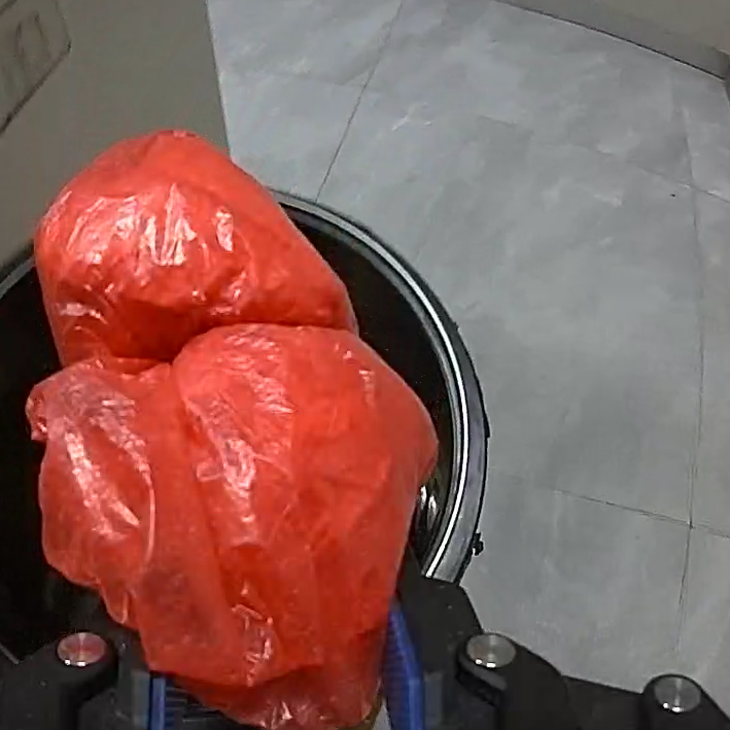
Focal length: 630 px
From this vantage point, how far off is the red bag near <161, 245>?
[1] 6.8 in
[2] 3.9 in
[2] 3.9 in

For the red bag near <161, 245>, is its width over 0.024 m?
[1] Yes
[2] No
[1] Yes

